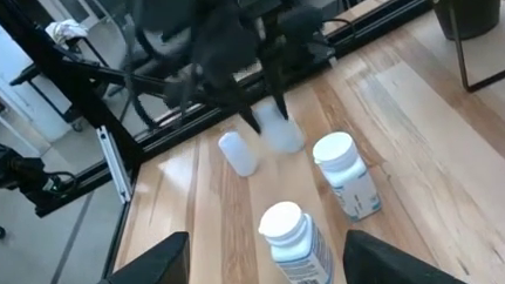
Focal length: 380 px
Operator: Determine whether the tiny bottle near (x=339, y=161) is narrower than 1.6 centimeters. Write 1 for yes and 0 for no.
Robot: 0
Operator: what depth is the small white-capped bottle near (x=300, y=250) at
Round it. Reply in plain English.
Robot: 33 centimeters, roughly.
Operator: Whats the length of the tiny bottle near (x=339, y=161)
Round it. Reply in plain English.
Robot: It measures roughly 9 centimeters.
